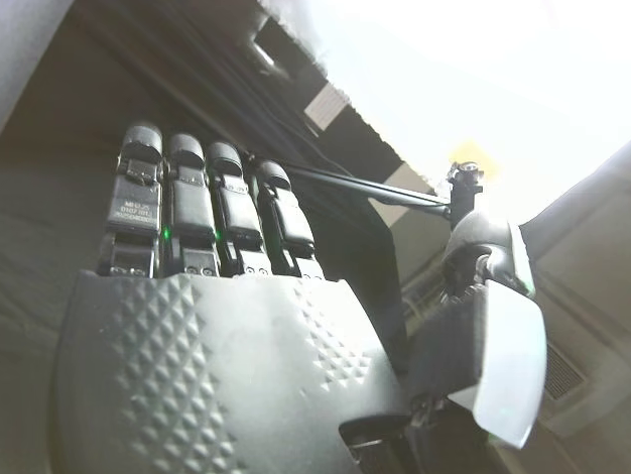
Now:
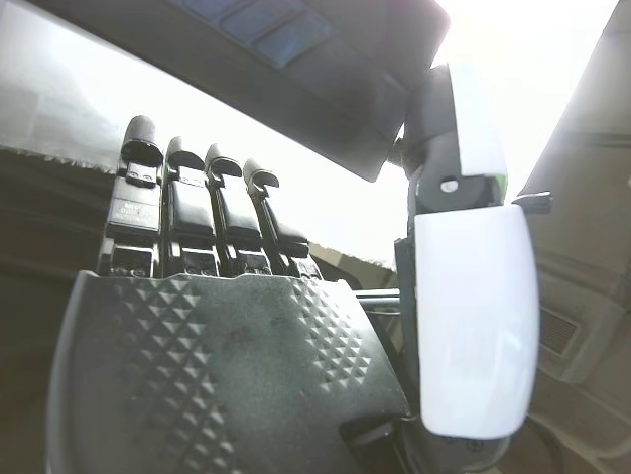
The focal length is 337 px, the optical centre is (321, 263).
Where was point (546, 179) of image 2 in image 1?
[615, 233]
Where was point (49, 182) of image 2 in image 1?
[177, 16]
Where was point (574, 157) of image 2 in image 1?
out of view
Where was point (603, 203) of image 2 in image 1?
out of view
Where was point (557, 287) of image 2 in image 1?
[581, 340]
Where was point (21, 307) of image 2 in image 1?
[121, 91]
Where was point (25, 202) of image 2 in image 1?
[153, 21]
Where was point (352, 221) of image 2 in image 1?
[422, 129]
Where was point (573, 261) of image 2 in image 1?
[607, 321]
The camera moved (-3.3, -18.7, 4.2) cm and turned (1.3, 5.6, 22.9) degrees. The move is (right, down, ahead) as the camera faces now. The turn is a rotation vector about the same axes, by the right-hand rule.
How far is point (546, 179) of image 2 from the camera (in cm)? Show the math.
Same point in image 1: (615, 233)
Lens distortion: too large to triangulate
Depth ≈ 162.3 cm
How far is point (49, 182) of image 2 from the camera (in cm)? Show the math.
Same point in image 1: (177, 16)
Lens distortion: too large to triangulate
Depth ≈ 63.9 cm
